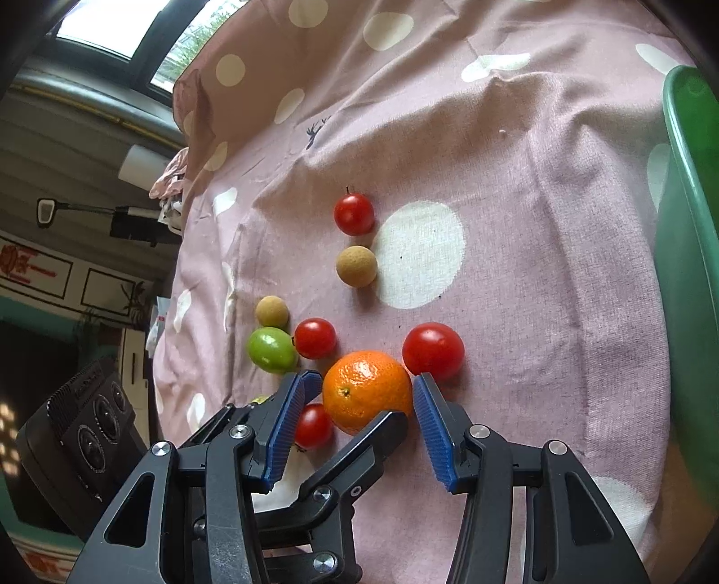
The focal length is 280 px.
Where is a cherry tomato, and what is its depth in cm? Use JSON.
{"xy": [432, 347], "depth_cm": 12.0}
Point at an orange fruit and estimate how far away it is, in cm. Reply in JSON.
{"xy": [365, 384], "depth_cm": 12.0}
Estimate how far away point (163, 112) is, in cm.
75.4
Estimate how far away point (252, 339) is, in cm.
19.3
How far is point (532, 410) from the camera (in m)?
0.10
